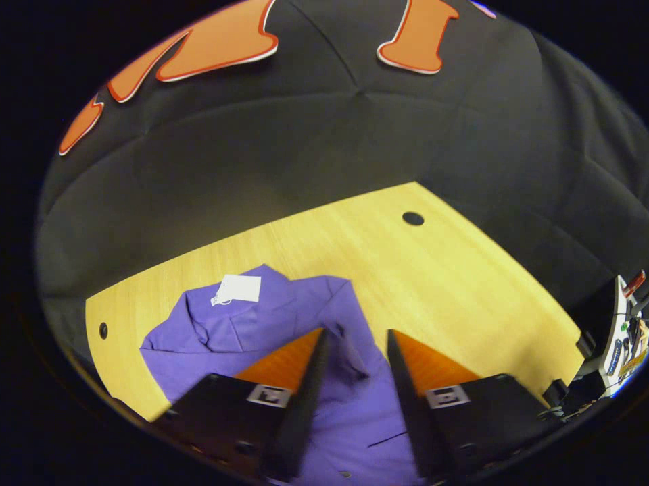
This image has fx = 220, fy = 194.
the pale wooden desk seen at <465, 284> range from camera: 15 in
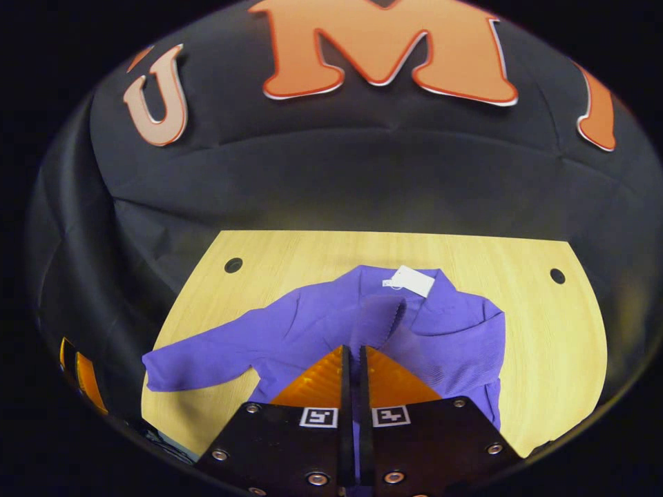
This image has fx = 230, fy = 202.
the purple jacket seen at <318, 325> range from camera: 15 in
